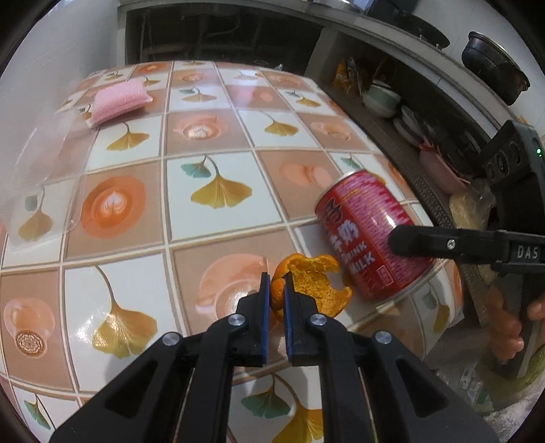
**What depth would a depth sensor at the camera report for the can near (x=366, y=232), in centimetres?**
Approx. 11.8 cm

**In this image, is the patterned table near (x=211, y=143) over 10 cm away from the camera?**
Yes

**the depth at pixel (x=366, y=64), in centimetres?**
Approx. 78.0 cm

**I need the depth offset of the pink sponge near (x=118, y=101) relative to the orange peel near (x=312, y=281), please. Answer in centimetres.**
Approx. 5.5 cm

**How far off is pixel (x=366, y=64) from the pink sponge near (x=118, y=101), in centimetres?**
Approx. 117.2 cm

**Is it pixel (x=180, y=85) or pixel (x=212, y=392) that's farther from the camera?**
Pixel (x=180, y=85)

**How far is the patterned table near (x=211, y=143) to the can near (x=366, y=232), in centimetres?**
Approx. 18.1 cm

